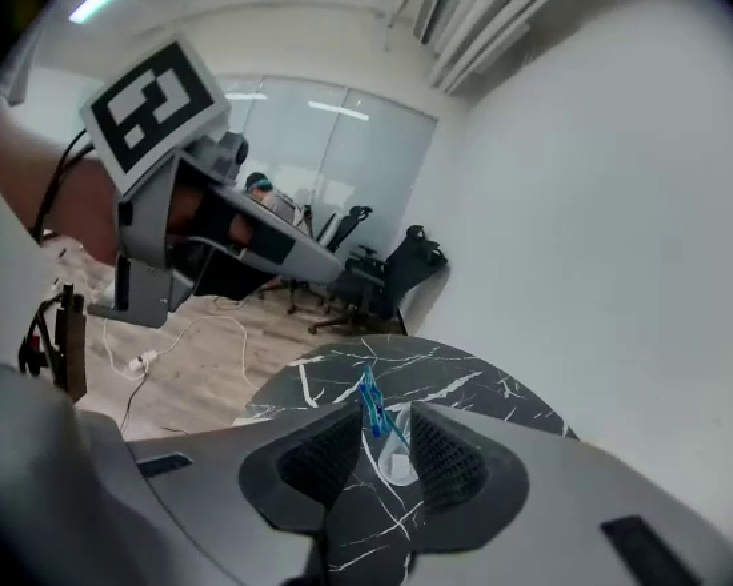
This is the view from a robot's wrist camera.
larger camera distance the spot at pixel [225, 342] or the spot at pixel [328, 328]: the spot at pixel [328, 328]
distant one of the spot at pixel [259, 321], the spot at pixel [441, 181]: the spot at pixel [441, 181]
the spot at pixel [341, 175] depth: 7.7 ft
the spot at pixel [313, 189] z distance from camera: 7.9 ft
